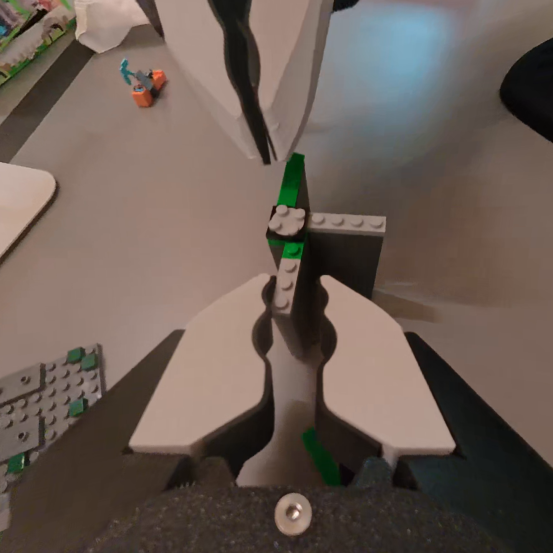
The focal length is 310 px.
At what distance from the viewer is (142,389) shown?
74 millimetres

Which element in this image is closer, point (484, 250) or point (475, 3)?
point (484, 250)

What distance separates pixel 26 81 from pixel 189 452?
1.600 ft

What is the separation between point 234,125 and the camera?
12.7cm

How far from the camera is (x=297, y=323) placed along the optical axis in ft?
0.421

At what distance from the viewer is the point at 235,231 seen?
0.734 feet

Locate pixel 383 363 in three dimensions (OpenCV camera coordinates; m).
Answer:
(0.029, 0.024, 0.080)

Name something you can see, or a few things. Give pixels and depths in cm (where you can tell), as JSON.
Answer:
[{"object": "grey baseplate", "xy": [45, 399], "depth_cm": 18.0}, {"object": "small grey pillar assembly", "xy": [323, 247], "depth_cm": 14.1}, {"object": "table", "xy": [169, 219], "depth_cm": 24.1}, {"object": "loose green tile", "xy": [321, 454]}]

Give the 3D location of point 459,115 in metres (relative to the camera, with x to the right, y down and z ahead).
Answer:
(0.144, -0.124, 0.243)

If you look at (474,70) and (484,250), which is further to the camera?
(474,70)

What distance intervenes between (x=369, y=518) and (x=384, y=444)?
0.017 metres

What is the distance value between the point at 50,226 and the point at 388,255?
0.839 feet

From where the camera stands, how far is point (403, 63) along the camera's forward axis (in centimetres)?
28.8

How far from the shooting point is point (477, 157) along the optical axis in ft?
0.714

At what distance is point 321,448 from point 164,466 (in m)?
0.104

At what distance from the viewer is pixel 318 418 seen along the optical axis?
0.233ft

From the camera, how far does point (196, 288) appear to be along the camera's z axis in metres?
0.205
